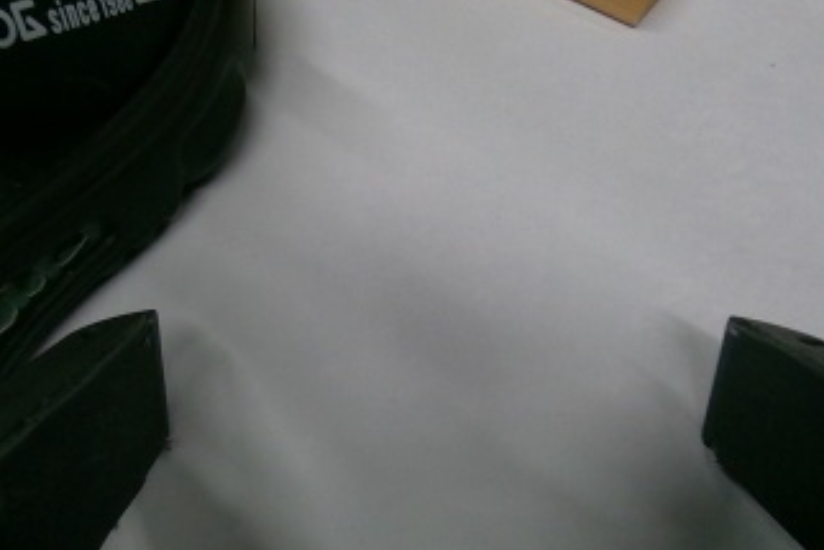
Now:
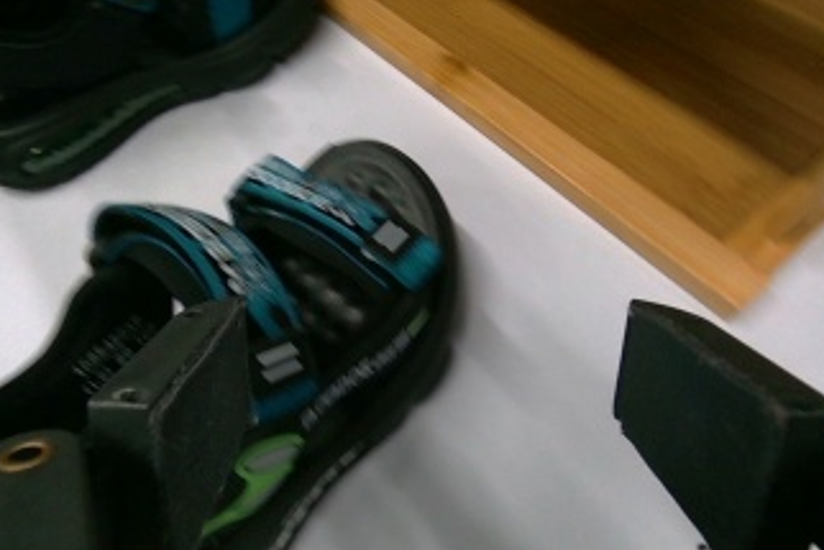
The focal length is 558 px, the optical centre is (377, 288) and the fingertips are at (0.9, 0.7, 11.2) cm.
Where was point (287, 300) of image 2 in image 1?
out of view
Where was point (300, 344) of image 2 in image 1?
out of view
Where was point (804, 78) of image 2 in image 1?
out of view
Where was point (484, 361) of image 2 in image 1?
[307, 116]
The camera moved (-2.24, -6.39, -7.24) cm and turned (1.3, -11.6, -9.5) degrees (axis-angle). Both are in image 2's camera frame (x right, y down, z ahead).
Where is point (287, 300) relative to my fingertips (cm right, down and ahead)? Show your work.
Same point in image 1: out of view, so can't triangulate
Depth ≈ 14.5 cm
Right of the camera = (x - centre x) * depth / focal length = (287 - 377) * 14.5 / 558 = -2.3 cm
Down from the camera = (y - centre y) * depth / focal length = (300 - 288) * 14.5 / 558 = 0.3 cm
Offset = (right, down, depth) - fingertips = (-2.3, 0.3, 14.5) - (0.9, 0.7, 11.2) = (-3.2, -0.4, 3.3) cm
Would closing now pinch that exact spot? no
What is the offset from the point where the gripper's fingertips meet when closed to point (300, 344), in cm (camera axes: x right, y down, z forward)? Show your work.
Same point in image 1: out of view, so can't triangulate
Depth ≈ 14.1 cm
Right of the camera = (x - centre x) * depth / focal length = (300 - 377) * 14.1 / 558 = -1.9 cm
Down from the camera = (y - centre y) * depth / focal length = (344 - 288) * 14.1 / 558 = 1.4 cm
Offset = (right, down, depth) - fingertips = (-1.9, 1.4, 14.1) - (0.9, 0.7, 11.2) = (-2.8, 0.7, 2.9) cm
Would closing now pinch that exact spot? no
